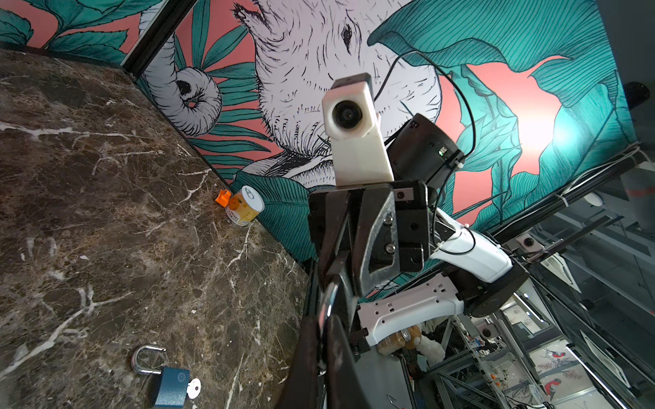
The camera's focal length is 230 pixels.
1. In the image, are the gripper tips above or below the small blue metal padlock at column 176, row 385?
above
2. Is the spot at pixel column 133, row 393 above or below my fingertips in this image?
below
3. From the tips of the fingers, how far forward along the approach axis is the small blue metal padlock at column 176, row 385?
9.7 cm
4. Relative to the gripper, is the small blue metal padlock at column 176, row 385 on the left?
yes
